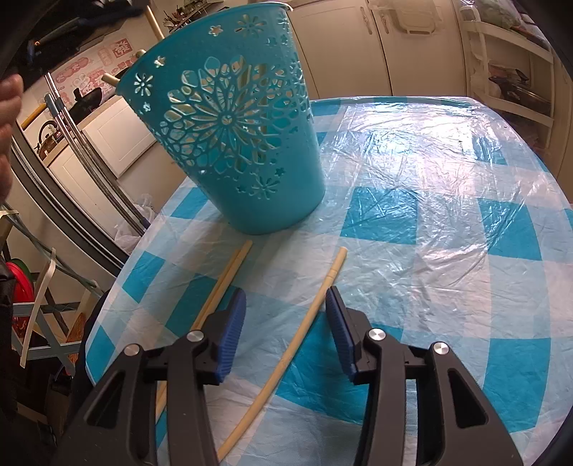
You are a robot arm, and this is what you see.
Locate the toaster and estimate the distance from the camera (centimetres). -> can't see any toaster
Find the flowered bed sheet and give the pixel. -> not in frame
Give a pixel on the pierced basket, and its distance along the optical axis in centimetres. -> (236, 143), 11.5cm
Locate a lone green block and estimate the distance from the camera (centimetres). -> lone green block not found
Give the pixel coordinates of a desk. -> (448, 215)
